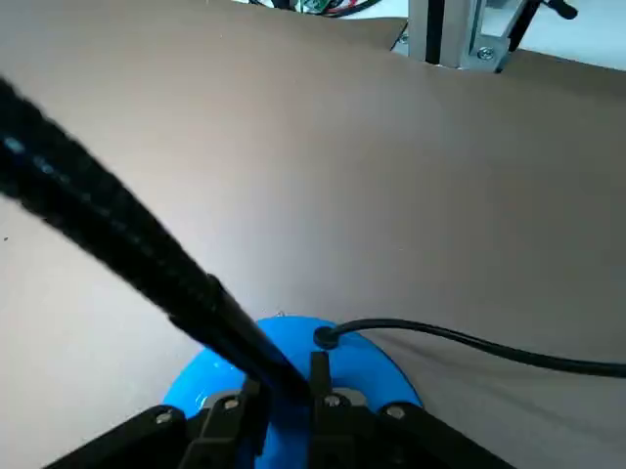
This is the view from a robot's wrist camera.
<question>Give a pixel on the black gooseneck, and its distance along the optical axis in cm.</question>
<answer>x=220, y=319, 7.1 centimetres</answer>
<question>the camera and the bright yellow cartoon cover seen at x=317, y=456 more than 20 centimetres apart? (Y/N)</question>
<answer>can't see any bright yellow cartoon cover</answer>
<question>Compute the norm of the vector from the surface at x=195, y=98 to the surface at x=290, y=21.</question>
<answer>11.5 centimetres</answer>
